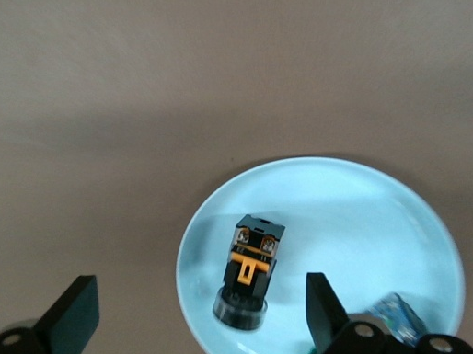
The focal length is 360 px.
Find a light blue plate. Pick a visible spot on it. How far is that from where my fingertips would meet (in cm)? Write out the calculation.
Where the fingertips would meet: pixel (204, 282), depth ≈ 16.4 cm
Light blue plate: pixel (362, 230), depth ≈ 24.3 cm
Forward = object depth − fingertip depth = 24.3 − 16.4 = 7.9 cm
Right of the fingertips ≈ 10.3 cm
Down from the fingertips ≈ -0.6 cm
Total distance = √(forward² + right² + down²) = √(7.9² + 10.3² + (-0.6)²) = 13.0 cm
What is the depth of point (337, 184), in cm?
23.8
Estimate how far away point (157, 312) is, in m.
0.29
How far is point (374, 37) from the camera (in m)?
0.21
